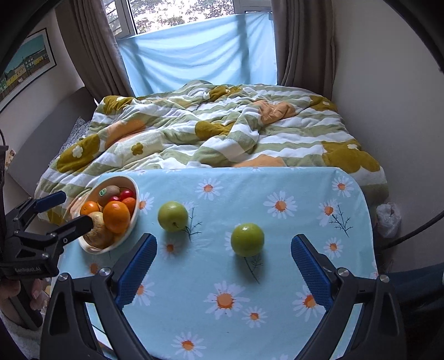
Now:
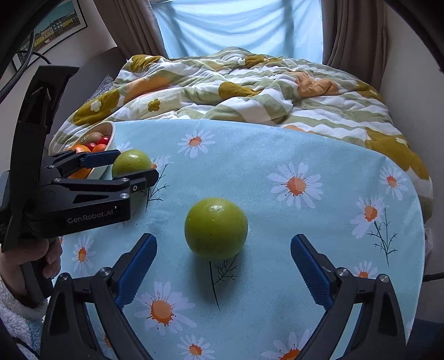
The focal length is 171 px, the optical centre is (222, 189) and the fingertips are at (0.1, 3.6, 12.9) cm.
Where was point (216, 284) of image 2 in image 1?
[253, 271]
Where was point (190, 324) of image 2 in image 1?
[246, 300]
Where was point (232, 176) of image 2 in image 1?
[242, 208]
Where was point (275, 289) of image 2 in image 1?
[286, 264]
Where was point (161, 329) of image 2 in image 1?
[228, 313]
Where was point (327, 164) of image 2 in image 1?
[297, 187]
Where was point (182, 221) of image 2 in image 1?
[220, 242]
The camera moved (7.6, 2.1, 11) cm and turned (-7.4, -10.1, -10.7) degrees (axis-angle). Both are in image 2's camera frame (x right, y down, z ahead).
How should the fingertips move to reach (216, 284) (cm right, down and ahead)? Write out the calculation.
Match in image 1: (253, 271)
Lens distortion: significant, but it mostly cancels in the depth
Corrected for the turn = (253, 271) rotated by (7.4, 10.1, 10.7) degrees = (269, 255)
Parallax in x = 269 - 216 = 53 px
Pixels from centre = 269 - 222 = 47 px
Depth = (focal length * move right - pixels from centre * move ahead) / parallax = (171 * 7.6 - 47 * 11) / 53 = (1299.6 - 517) / 53 = 782.6 / 53 = 14.8 cm
Right of the camera ~ -0.6 cm
Down from the camera ~ 9.3 cm
From the fingertips = (right, down, depth) - fingertips = (-0.6, 9.3, 14.8) - (0.1, 3.6, 12.9) = (-0.7, 5.7, 1.9) cm
Between the fingers? no
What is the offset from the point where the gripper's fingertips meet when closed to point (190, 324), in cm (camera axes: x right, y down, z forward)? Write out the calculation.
Match in image 1: (246, 300)
Lens distortion: too large to triangulate
Depth ~ 12.0 cm
Right of the camera ~ -3.0 cm
Down from the camera ~ 12.6 cm
From the fingertips = (right, down, depth) - fingertips = (-3.0, 12.6, 12.0) - (0.1, 3.6, 12.9) = (-3.1, 9.0, -0.9) cm
Between the fingers? no
